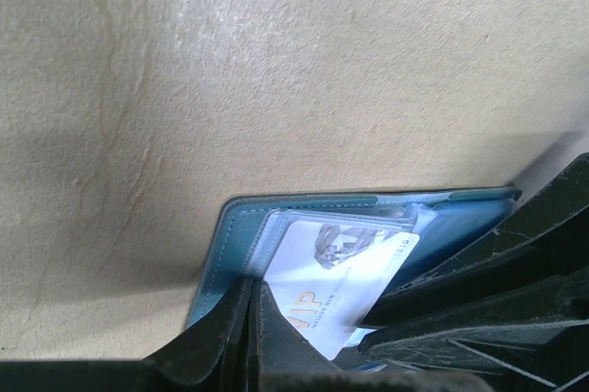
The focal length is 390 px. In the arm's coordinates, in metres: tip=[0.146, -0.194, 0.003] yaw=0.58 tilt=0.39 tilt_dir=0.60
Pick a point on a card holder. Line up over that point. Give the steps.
Card holder: at (233, 238)
Spot straight below the gripper: (245, 275)
Offset right in the image ≈ -0.004 m
Offset up in the image ≈ 0.029 m
Image right, in the arm's axes = (cos(yaw), sin(yaw)) = (cos(0.58), sin(0.58)) = (0.836, 0.548)
Image up, in the arm's axes = (-sin(yaw), cos(yaw)) = (-0.548, 0.836)
Move = offset right × image right + offset up × image up = -0.004 × (0.836, 0.548) + 0.029 × (-0.548, 0.836) = (-0.019, 0.022) m
Goal = tip + move = (0.146, -0.194) + (-0.019, 0.022) = (0.127, -0.172) m
Distance to move = √((-0.019)² + 0.022²) = 0.029 m
Lined up to begin with (within 0.02 m)? 0.029 ≥ 0.02, so no
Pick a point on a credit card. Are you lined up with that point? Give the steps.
Credit card: at (339, 277)
Spot straight below the gripper: (245, 275)
Offset right in the image ≈ 0.034 m
Offset up in the image ≈ -0.002 m
Image right, in the arm's axes = (cos(yaw), sin(yaw)) = (cos(0.58), sin(0.58)) = (0.836, 0.548)
Image up, in the arm's axes = (-sin(yaw), cos(yaw)) = (-0.548, 0.836)
Move = offset right × image right + offset up × image up = 0.034 × (0.836, 0.548) + (-0.002) × (-0.548, 0.836) = (0.030, 0.017) m
Goal = tip + move = (0.146, -0.194) + (0.030, 0.017) = (0.176, -0.177) m
Distance to move = √(0.030² + 0.017²) = 0.034 m
Lined up (within 0.02 m)? 0.034 ≥ 0.02, so no
